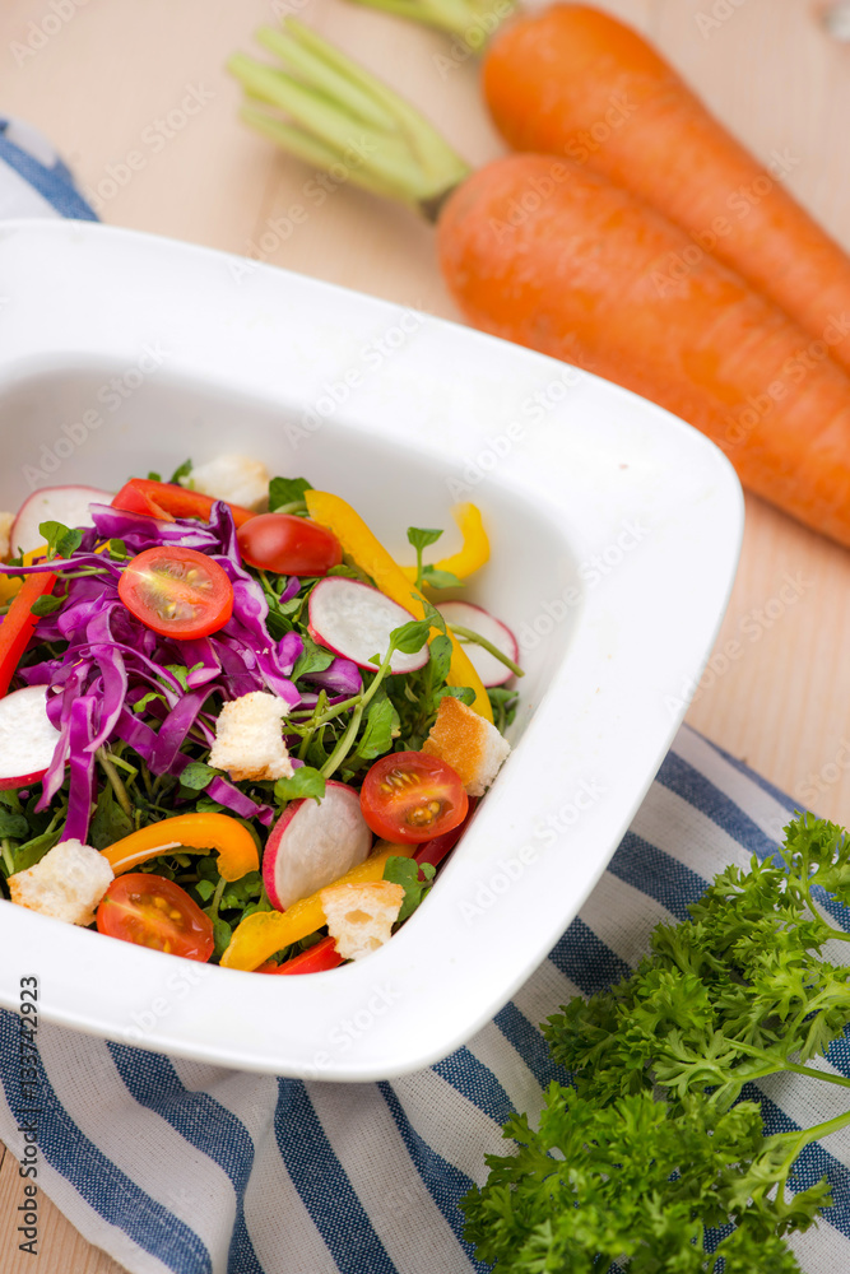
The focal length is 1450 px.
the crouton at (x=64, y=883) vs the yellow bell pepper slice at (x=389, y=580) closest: The crouton.
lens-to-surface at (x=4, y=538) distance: 35.7cm.
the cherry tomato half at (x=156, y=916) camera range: 30.8cm.
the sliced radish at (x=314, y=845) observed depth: 31.2cm.
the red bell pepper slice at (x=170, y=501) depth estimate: 35.5cm.
